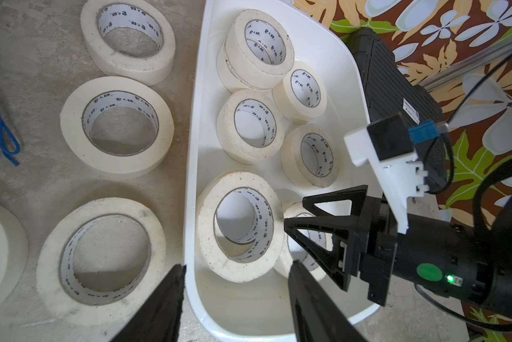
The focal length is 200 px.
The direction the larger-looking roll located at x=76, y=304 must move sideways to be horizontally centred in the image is right.
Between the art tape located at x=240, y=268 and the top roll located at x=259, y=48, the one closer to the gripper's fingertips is the art tape.
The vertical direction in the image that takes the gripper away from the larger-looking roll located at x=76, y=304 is up.
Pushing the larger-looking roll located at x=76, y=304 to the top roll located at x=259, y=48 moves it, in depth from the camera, farther
